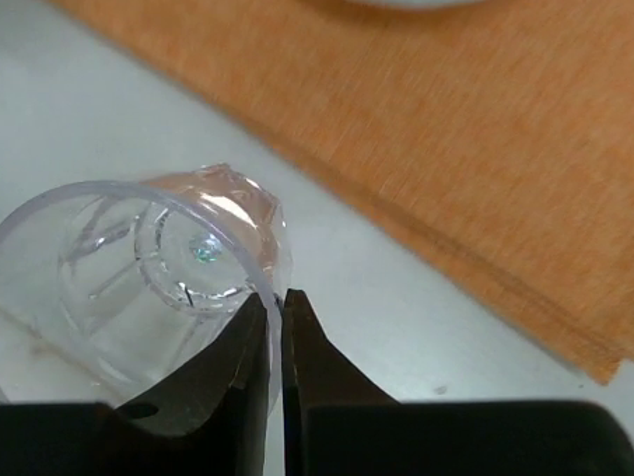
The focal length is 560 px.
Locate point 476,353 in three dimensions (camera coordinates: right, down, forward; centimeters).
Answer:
(8.2, 6.0, 29.0)

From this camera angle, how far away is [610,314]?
267mm

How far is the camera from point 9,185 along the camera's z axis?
1.124ft

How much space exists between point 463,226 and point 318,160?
0.268ft

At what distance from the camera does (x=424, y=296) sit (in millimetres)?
293

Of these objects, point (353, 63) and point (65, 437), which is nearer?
point (65, 437)

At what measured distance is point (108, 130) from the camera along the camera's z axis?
12.80 inches

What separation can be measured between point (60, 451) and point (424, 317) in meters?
0.273

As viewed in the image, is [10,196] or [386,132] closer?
[386,132]

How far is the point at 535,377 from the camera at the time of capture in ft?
0.934

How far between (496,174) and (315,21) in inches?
4.78

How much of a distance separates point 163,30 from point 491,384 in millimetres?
260

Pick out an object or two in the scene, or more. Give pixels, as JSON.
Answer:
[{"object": "clear ribbed plastic cup", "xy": [128, 290]}]

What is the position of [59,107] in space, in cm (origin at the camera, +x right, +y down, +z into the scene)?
(-15.8, -8.0, 33.1)

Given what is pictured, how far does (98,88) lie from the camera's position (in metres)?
0.325

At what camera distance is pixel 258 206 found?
0.977ft

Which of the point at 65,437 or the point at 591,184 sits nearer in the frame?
the point at 65,437

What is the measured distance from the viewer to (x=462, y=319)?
0.290 metres
